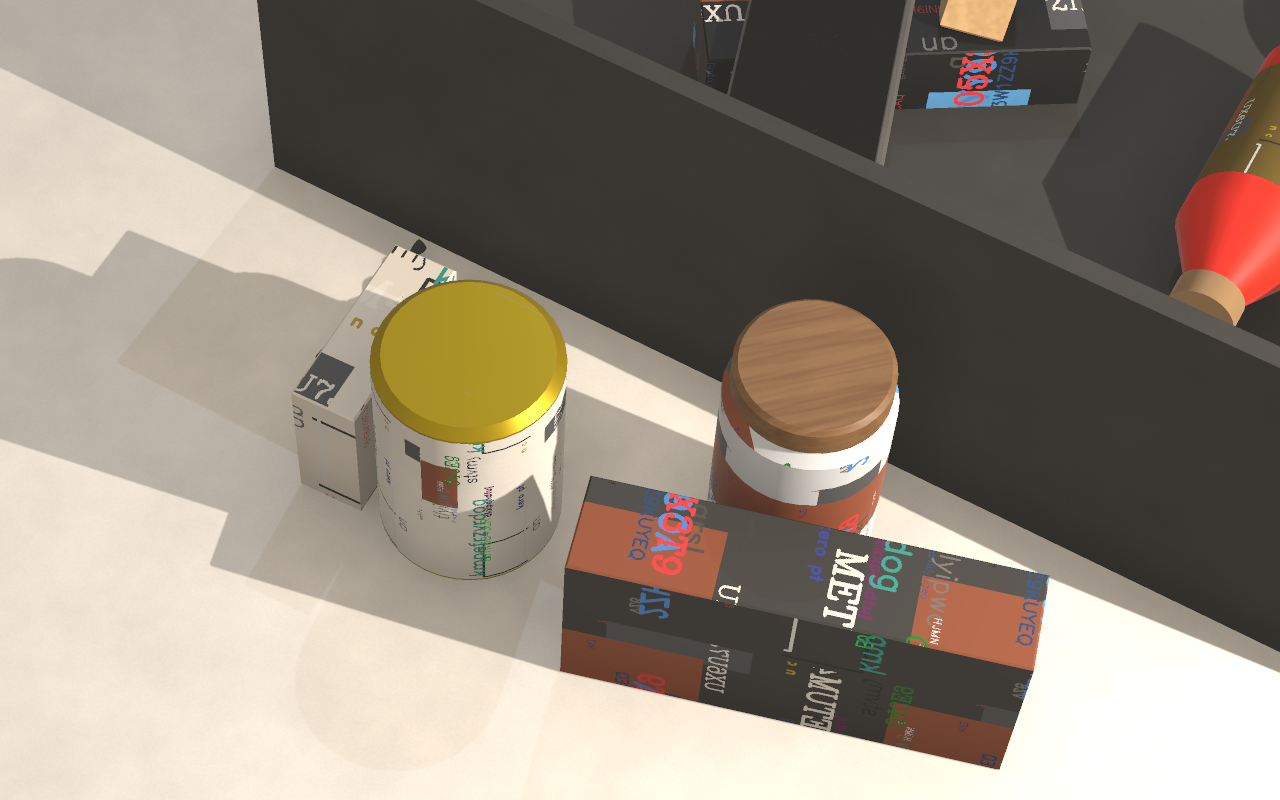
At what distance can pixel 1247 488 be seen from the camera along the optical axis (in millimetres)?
1032

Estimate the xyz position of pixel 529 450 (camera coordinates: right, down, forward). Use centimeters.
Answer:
(-4.1, 1.9, 103.4)

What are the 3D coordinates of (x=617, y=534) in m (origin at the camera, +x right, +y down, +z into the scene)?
(-0.008, 0.050, 1.022)

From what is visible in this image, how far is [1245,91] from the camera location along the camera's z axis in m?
1.258

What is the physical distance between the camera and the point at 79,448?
3.706ft

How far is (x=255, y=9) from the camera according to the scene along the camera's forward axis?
4.144 ft

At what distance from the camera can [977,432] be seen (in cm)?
109.4

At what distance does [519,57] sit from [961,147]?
0.257 m

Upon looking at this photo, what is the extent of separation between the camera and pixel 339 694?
1.073m

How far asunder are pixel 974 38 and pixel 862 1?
58mm

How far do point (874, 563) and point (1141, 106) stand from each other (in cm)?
33.3

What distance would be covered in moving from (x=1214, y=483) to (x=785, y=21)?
296 millimetres

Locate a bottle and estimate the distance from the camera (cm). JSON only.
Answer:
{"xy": [1236, 209], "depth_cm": 115.1}

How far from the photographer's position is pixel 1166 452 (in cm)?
104.1

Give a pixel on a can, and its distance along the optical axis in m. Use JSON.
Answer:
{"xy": [469, 427], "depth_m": 1.013}

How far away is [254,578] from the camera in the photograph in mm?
1100

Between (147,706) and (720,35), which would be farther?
(720,35)

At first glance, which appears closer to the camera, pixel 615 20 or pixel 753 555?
pixel 753 555

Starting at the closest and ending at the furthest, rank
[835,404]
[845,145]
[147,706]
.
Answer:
1. [835,404]
2. [147,706]
3. [845,145]
